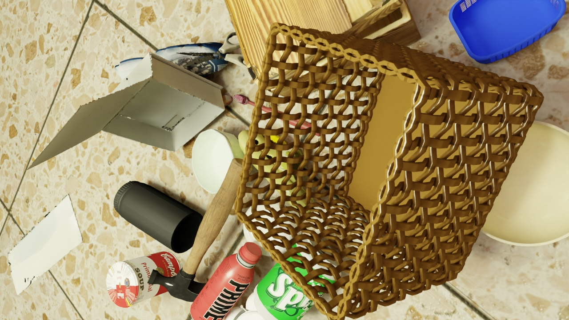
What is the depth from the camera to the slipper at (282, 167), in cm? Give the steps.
Edge pixels: (259, 134), (305, 205)
Real span across the line of sight ≈ 14.1 cm
Span in pixels = sqrt((305 - 259)^2 + (205 - 134)^2) = 85 px
Focal length ≈ 410 px
Distance = focal length * real span / span in pixels = 410 * 14.1 / 85 = 68.0 cm
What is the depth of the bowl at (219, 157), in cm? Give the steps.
Edge pixels: (235, 136), (198, 184)
Real span across the line of sight ≈ 11.2 cm
Span in pixels = sqrt((235 - 198)^2 + (184 - 136)^2) = 61 px
Distance = focal length * real span / span in pixels = 410 * 11.2 / 61 = 75.3 cm
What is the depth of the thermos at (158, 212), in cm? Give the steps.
Edge pixels: (116, 192), (195, 238)
Real span across the line of sight ≈ 18.4 cm
Span in pixels = sqrt((195 - 116)^2 + (238 - 192)^2) = 91 px
Distance = focal length * real span / span in pixels = 410 * 18.4 / 91 = 82.9 cm
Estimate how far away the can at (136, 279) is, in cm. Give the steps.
Edge pixels: (107, 292), (178, 263)
Real span across the line of sight ≈ 15.5 cm
Span in pixels = sqrt((178 - 107)^2 + (292 - 263)^2) = 77 px
Distance = focal length * real span / span in pixels = 410 * 15.5 / 77 = 82.5 cm
